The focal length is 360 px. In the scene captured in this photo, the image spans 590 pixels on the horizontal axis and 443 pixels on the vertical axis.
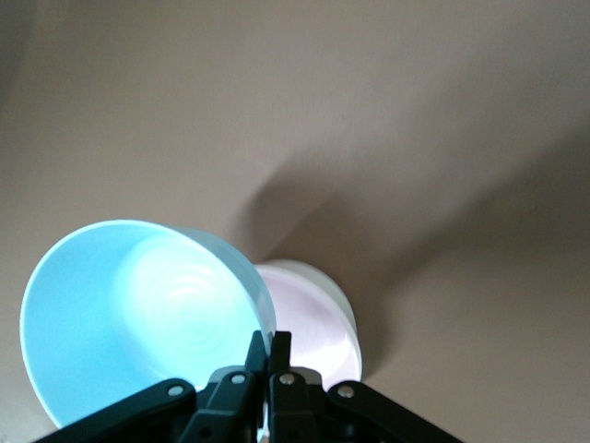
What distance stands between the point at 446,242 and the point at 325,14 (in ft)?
0.53

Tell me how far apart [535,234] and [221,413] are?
7.89 inches

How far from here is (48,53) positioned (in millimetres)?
293

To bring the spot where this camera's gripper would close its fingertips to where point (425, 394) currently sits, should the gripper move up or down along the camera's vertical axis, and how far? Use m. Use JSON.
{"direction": "down", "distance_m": 0.062}

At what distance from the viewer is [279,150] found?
0.811ft

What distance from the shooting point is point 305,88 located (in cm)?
23.2

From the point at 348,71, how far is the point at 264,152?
0.08 meters

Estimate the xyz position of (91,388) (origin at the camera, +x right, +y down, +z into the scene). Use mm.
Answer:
(-100, 81, 173)

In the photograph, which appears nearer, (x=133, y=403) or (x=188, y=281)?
(x=133, y=403)

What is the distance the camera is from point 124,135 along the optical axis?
0.29 meters

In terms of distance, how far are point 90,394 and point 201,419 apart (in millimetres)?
113

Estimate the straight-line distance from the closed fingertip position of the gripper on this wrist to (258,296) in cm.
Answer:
3.2

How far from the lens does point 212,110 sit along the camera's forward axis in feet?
0.84

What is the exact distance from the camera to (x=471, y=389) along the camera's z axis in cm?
24.0

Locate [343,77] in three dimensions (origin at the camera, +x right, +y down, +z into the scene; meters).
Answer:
(0.029, -0.091, 0.223)

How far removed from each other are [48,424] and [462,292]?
0.45 metres

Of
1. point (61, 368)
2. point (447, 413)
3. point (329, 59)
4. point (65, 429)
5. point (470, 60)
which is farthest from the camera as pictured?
point (447, 413)

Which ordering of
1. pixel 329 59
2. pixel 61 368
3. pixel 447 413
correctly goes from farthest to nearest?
pixel 447 413
pixel 329 59
pixel 61 368

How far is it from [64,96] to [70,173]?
6.5cm

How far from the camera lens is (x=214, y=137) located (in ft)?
0.86

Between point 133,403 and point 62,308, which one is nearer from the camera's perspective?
point 133,403

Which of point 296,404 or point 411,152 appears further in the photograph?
point 411,152

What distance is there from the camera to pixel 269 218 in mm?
261

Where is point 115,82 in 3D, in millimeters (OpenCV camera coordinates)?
(-143, -110, 278)

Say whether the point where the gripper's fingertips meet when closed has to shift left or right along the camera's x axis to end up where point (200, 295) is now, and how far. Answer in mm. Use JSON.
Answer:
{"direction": "left", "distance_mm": 41}

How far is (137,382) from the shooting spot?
19.0 cm

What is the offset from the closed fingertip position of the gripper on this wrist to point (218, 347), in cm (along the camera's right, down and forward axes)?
(-3.3, 0.8, 3.1)
